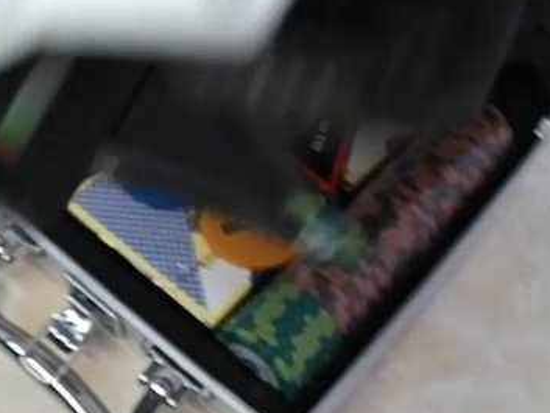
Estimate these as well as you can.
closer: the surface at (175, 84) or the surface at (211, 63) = surface at (211, 63)
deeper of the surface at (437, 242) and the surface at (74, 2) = surface at (437, 242)
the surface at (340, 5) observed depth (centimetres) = 10
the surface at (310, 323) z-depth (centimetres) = 30
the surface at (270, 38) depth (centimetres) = 10
